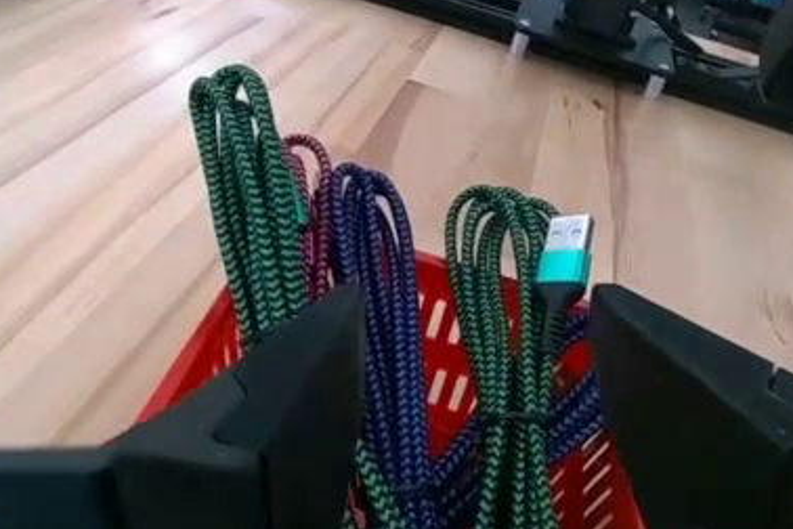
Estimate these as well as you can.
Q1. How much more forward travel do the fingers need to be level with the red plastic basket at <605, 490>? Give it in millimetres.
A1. 37 mm

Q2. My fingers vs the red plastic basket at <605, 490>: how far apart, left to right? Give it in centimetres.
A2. right: 3.5 cm

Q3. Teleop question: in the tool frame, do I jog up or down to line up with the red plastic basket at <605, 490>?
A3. down

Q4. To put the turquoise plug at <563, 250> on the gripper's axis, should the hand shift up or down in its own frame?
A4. down

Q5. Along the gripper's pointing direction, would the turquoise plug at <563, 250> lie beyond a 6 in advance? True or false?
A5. false

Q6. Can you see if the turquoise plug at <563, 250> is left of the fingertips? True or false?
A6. false

